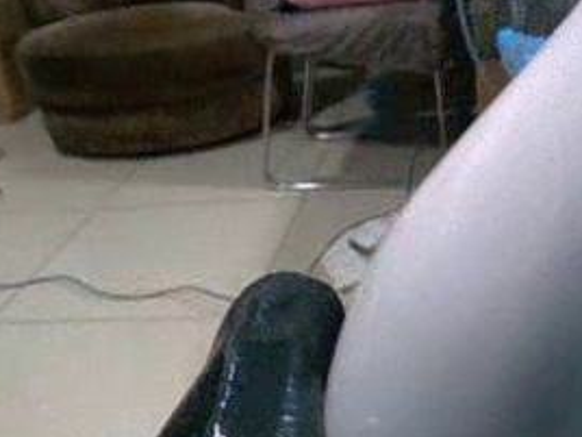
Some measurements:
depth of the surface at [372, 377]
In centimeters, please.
6.5

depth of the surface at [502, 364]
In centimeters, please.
5.8

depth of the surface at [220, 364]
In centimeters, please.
7.4

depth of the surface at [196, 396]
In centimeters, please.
7.1

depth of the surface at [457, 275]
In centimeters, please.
6.0

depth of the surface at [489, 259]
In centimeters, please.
5.9

